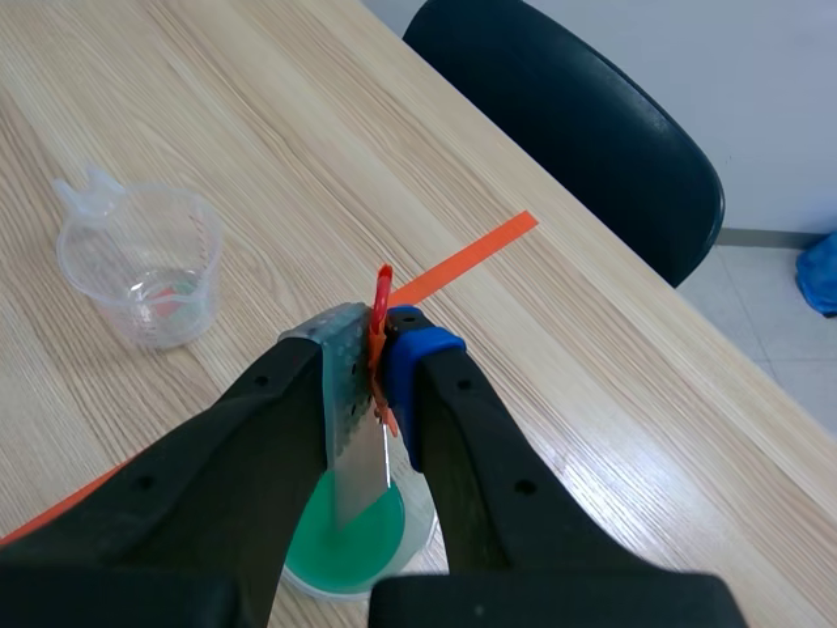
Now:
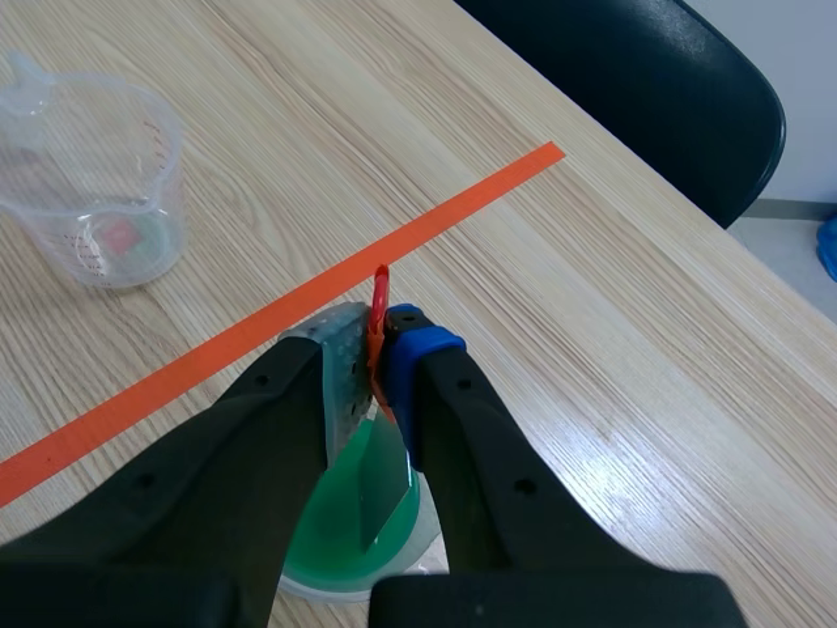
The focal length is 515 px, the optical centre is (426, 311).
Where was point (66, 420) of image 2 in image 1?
[126, 456]
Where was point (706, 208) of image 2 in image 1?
[660, 269]
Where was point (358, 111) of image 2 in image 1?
[361, 187]
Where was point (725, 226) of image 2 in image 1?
[675, 285]
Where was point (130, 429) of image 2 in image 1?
hidden
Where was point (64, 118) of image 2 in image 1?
[128, 215]
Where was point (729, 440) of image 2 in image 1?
[664, 474]
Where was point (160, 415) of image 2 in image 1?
hidden
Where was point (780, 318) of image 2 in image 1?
[717, 368]
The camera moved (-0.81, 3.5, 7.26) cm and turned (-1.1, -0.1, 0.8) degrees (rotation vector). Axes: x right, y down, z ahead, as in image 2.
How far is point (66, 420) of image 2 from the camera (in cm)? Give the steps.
In image 1: (126, 456)
Lens distortion: small
Without the rotation = (126, 456) rotated by (1.1, 0.1, -0.8) degrees = (131, 449)
Disparity in x = 131 - 66 = 65 px
Pixels from centre = 131 - 426 = -295 px
Depth = (focal length × move right - pixels from centre × move ahead) / disparity = (515 × (-0.81) - (-295) × 7.26) / 65 = (-417.15 - (-2141.7)) / 65 = 1724.55 / 65 = 26.5 cm
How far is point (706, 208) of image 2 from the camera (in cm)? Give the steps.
In image 1: (660, 269)
Lens distortion: small
Without the rotation = (660, 269) rotated by (1.1, 0.1, -0.8) degrees = (661, 256)
Disparity in y = 256 - 208 = 48 px
Pixels from centre = 256 - 311 = -55 px
Depth = (focal length × move down - pixels from centre × move ahead) / disparity = (515 × 3.5 - (-55) × 7.26) / 48 = (1802.5 - (-399.3)) / 48 = 2201.8 / 48 = 45.9 cm
